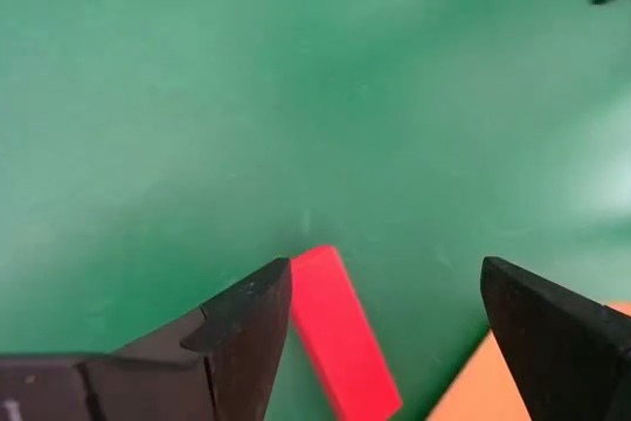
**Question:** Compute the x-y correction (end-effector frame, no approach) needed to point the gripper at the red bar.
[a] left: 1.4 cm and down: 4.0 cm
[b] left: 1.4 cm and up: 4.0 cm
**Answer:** [a] left: 1.4 cm and down: 4.0 cm

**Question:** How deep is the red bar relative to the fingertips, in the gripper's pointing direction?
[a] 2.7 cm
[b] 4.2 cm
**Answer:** [a] 2.7 cm

